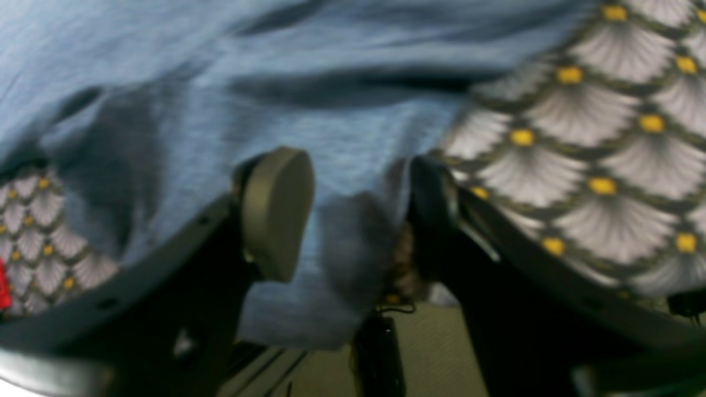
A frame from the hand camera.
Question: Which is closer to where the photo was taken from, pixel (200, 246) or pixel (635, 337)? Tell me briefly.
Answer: Should be pixel (635, 337).

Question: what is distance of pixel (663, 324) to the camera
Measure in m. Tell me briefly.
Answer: Close to 0.048 metres.

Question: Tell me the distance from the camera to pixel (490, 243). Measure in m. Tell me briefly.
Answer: Roughly 0.070 metres.

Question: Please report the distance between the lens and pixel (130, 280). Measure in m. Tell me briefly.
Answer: Roughly 0.060 metres from the viewpoint.

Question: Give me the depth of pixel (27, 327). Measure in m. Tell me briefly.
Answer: 0.048 metres from the camera.

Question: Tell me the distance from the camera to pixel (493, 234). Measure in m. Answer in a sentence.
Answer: Its depth is about 0.071 metres.

